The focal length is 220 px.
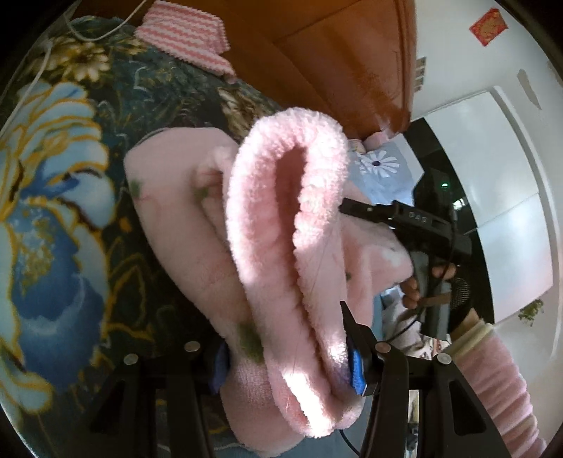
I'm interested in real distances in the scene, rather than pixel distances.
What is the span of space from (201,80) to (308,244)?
327 millimetres

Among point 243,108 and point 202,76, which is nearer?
point 202,76

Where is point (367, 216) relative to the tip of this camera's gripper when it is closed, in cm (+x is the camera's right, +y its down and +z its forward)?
(9.2, -6.8, 9.6)

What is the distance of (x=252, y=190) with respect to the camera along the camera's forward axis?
0.247 ft

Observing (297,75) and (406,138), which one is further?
(406,138)

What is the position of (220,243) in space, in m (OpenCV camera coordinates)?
(-0.032, -0.002, 0.105)

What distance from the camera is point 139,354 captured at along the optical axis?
0.08m

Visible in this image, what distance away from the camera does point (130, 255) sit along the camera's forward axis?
103 millimetres

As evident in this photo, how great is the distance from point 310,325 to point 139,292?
9.5 centimetres

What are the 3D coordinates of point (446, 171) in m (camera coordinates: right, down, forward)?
(1.363, -0.642, 1.365)

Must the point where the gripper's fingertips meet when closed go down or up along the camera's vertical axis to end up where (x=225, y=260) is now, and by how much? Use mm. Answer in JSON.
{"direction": "up", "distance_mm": 28}

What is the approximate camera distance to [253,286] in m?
0.08

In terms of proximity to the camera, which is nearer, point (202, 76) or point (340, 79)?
point (202, 76)

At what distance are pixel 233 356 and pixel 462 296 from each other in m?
0.27

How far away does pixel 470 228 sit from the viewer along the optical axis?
4.391 feet

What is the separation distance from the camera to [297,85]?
0.49 m

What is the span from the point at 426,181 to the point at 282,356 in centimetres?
27.8

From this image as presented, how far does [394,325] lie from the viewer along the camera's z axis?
1.691 feet

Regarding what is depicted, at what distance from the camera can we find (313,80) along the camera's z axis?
19.38 inches

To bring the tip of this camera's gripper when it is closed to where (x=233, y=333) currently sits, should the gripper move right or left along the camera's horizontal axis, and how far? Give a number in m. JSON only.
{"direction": "left", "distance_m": 0.023}

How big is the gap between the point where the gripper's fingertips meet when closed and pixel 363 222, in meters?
0.14

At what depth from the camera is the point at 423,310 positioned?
217 mm

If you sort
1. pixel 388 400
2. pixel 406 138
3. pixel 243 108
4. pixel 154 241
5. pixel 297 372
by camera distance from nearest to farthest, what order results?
1. pixel 388 400
2. pixel 297 372
3. pixel 154 241
4. pixel 243 108
5. pixel 406 138

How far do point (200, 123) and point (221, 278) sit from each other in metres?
0.20

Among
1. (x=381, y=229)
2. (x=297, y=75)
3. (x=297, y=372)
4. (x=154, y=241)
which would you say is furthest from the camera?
(x=297, y=75)

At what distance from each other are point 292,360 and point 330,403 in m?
0.03

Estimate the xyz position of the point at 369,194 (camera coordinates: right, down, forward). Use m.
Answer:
(0.304, -0.188, 0.715)
